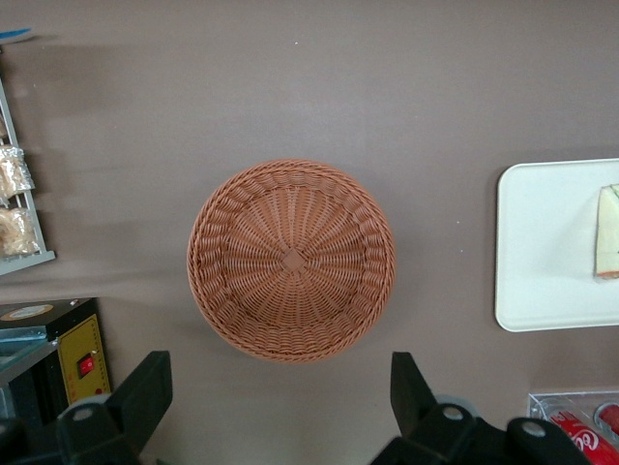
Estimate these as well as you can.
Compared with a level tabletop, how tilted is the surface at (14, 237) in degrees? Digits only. 11
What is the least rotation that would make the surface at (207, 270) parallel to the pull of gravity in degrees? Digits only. 29
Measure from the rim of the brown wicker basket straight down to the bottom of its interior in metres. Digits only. 0.05
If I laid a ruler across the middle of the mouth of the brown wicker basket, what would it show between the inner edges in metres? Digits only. 0.27
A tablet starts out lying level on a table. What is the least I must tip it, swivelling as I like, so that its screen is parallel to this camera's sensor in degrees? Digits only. 8
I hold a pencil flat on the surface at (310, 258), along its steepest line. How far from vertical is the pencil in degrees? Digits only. 83
